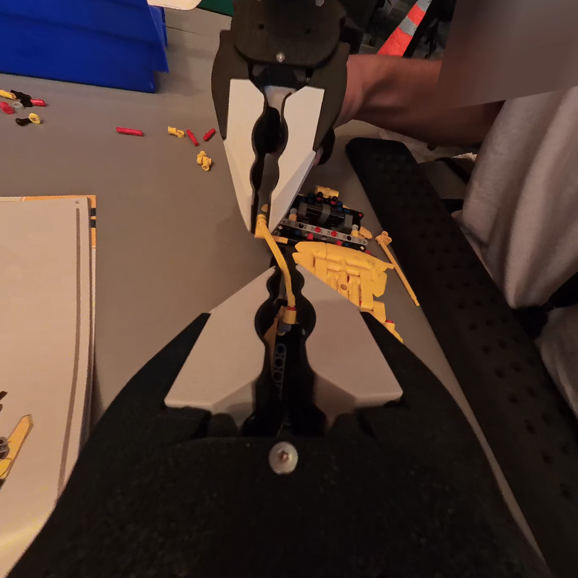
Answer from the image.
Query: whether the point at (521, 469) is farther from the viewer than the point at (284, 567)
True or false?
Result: True
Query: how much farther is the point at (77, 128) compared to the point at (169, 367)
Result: About 17.1 centimetres
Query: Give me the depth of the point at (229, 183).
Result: About 26.3 centimetres
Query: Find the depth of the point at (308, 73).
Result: About 16.8 centimetres
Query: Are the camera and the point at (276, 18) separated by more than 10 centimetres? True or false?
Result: True
